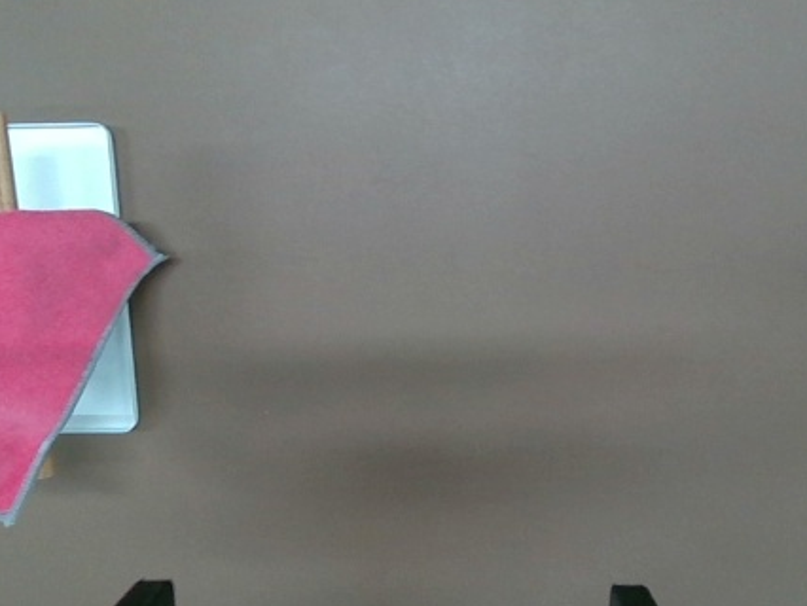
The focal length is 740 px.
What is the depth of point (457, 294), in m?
0.565
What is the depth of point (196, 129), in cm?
54.6
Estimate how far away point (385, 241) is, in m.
0.559
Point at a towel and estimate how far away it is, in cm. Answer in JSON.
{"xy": [6, 302], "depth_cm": 46.0}
